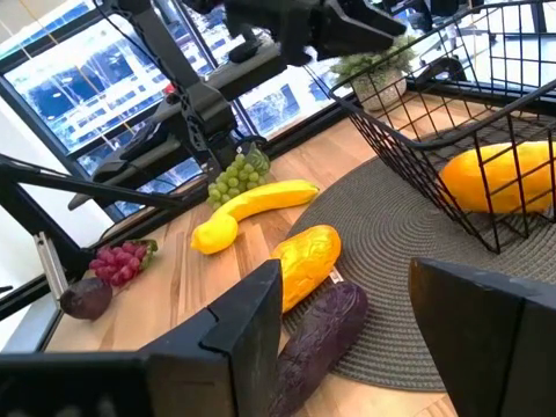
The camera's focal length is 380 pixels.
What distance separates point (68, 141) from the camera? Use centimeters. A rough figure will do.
346cm.
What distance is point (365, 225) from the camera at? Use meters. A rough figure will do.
0.42m.
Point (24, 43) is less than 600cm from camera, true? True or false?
True.
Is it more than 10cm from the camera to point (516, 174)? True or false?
True.
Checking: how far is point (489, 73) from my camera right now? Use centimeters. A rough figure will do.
55cm.
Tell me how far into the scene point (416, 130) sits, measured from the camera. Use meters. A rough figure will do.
0.55m.
